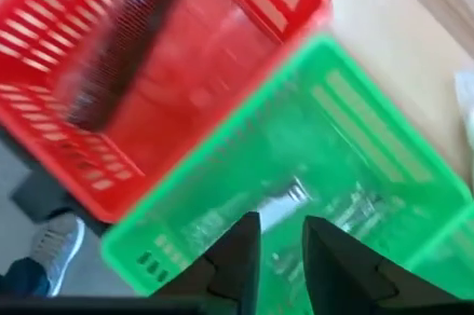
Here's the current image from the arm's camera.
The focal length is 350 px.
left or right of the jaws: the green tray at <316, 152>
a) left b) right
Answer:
b)
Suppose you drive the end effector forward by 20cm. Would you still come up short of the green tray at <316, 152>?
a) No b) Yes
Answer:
a)
